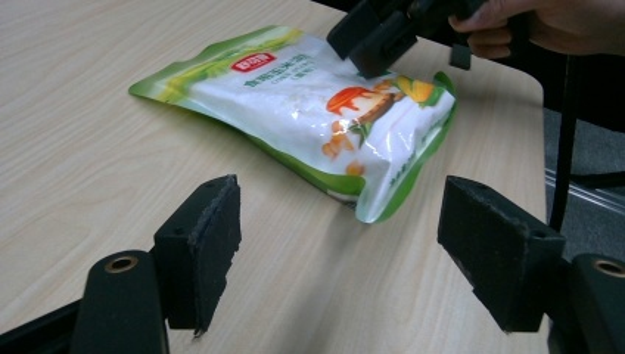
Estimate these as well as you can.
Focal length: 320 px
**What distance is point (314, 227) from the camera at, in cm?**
Depth: 18.3 centimetres.

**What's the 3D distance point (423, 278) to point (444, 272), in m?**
I'd say 0.013 metres.

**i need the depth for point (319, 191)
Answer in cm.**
Maybe 19.9 centimetres.

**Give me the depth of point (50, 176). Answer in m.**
Somewhere near 0.183 metres.

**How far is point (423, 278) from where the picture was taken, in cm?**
Maybe 17.0 centimetres.

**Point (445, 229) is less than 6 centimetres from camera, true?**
No

